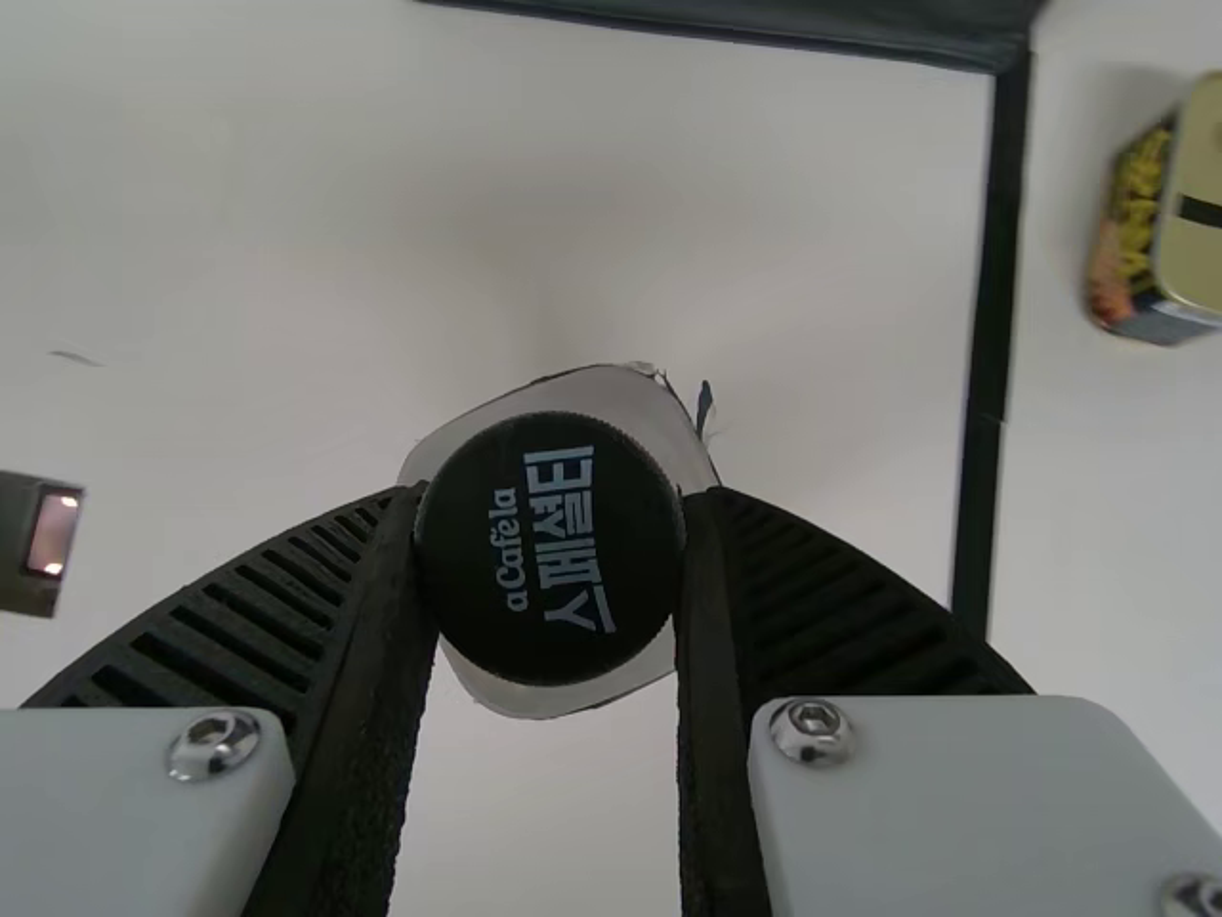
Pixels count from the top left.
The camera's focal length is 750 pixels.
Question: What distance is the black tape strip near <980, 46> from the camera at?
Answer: 34 cm

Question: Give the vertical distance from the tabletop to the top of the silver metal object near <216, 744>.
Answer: 26 cm

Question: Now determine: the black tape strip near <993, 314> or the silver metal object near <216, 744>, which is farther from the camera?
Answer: the black tape strip

